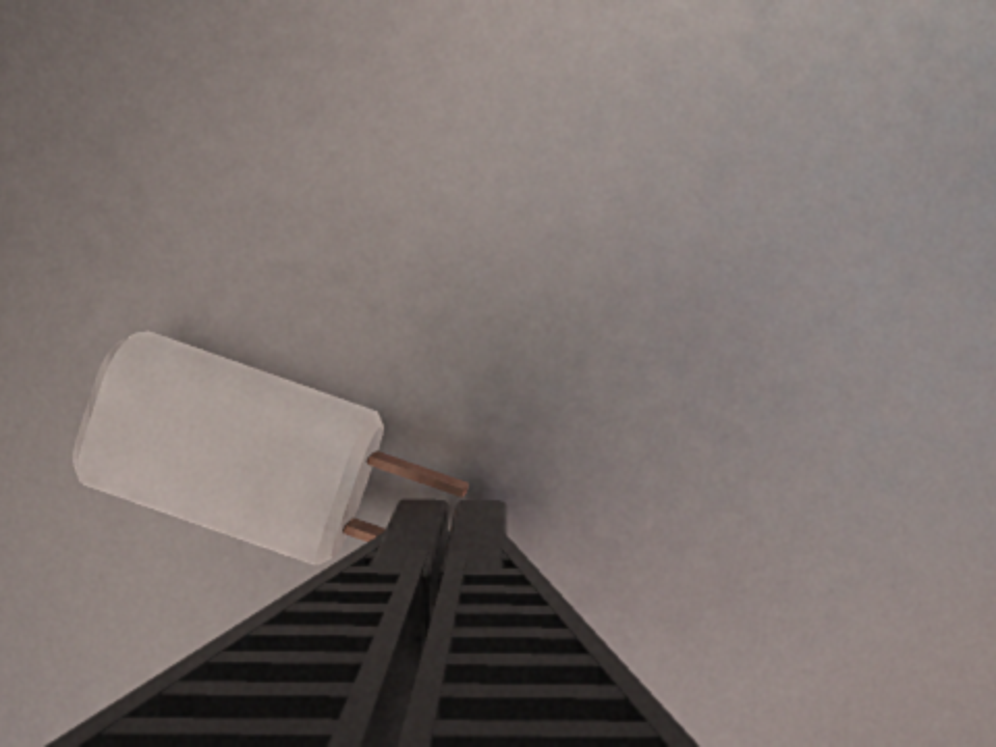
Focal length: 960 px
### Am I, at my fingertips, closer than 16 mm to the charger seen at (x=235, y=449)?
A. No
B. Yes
A

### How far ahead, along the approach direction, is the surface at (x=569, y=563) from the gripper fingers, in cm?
1.5 cm

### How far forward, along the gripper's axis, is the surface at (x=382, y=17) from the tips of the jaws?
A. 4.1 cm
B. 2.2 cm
B

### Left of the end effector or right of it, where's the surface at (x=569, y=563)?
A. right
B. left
A

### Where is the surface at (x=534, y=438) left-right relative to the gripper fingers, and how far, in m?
right by 0.014 m

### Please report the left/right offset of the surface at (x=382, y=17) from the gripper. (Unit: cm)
left by 1.3 cm

